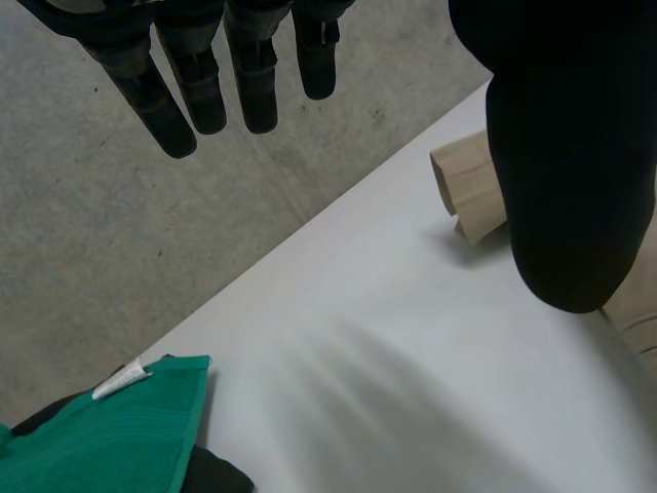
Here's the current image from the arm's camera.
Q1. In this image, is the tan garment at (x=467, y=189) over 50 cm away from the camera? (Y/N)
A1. N.

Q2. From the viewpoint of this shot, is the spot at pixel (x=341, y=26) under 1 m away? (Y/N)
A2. Y.

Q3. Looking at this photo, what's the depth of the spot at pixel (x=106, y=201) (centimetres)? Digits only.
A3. 54.5

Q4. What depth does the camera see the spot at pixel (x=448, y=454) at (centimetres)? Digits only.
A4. 22.4

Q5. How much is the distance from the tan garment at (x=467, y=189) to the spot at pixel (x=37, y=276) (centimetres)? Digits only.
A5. 54.2

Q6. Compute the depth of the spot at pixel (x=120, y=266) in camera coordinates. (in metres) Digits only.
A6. 0.566

